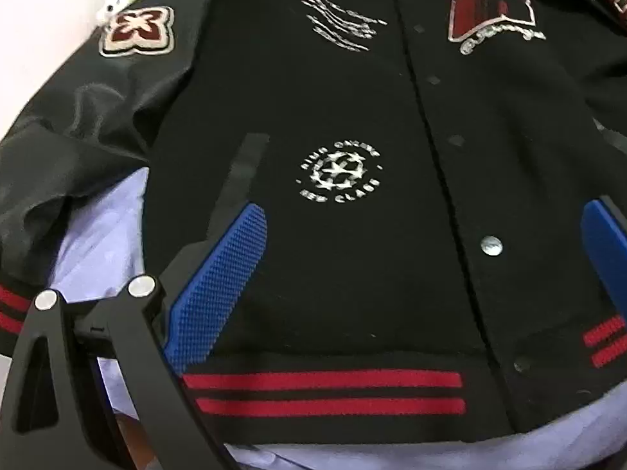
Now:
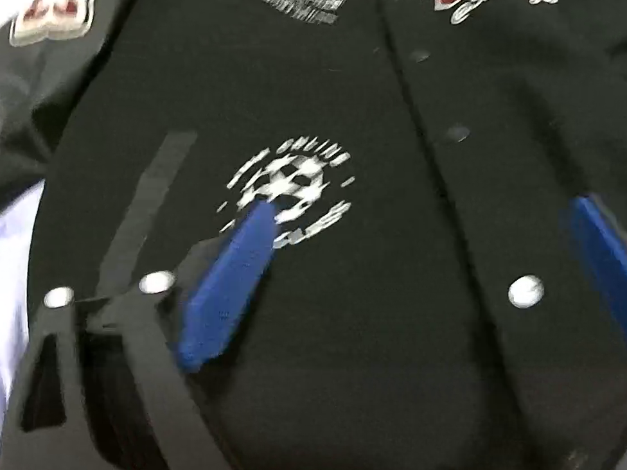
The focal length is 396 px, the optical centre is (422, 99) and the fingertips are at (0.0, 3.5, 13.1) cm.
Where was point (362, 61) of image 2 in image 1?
[389, 84]
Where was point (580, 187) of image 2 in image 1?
[541, 182]
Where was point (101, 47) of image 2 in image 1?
[189, 66]
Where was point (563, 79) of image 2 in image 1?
[542, 102]
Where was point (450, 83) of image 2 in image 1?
[455, 103]
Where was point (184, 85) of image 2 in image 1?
[257, 97]
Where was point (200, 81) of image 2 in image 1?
[270, 95]
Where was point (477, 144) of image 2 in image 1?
[470, 148]
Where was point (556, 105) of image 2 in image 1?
[534, 122]
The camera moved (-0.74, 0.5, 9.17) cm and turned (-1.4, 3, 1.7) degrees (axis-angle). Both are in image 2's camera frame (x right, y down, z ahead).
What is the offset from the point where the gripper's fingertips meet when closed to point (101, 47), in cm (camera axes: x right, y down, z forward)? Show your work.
Match in image 1: (189, 66)
Lens distortion: too large to triangulate
Depth ~ 20.2 cm
Right of the camera ~ -21.9 cm
Down from the camera ~ -3.6 cm
From the fingertips = (right, down, depth) - fingertips = (-21.9, -3.6, 20.2) - (0.0, 3.5, 13.1) = (-21.9, -7.1, 7.1) cm
Would closing now pinch that exact spot? no
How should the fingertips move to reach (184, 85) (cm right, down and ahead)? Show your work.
Match in image 1: (257, 97)
Lens distortion: too large to triangulate
Depth ~ 21.0 cm
Right of the camera ~ -14.6 cm
Down from the camera ~ -0.9 cm
From the fingertips = (right, down, depth) - fingertips = (-14.6, -0.9, 21.0) - (0.0, 3.5, 13.1) = (-14.6, -4.4, 7.9) cm
Would closing now pinch that exact spot? no
